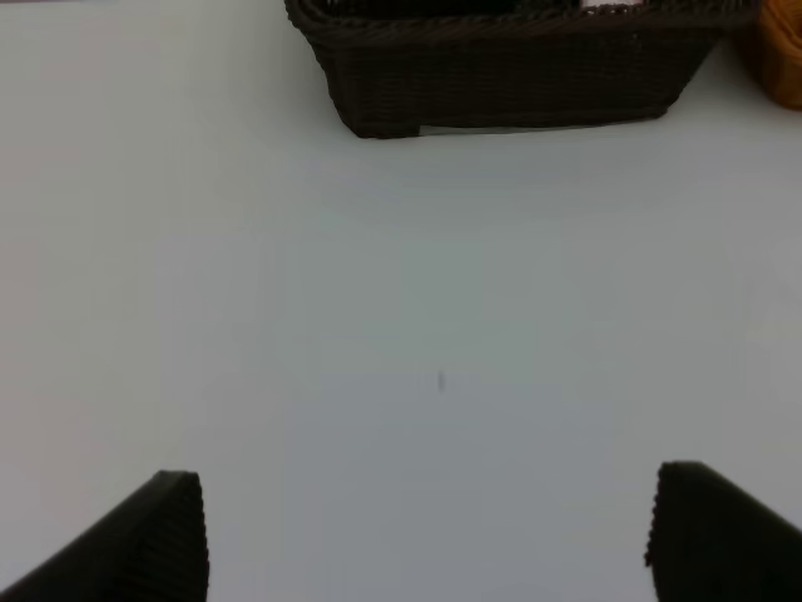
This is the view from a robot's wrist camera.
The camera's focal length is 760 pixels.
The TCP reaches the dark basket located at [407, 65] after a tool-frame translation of 0.1 centimetres left, 2.5 centimetres up and 39.9 centimetres forward.
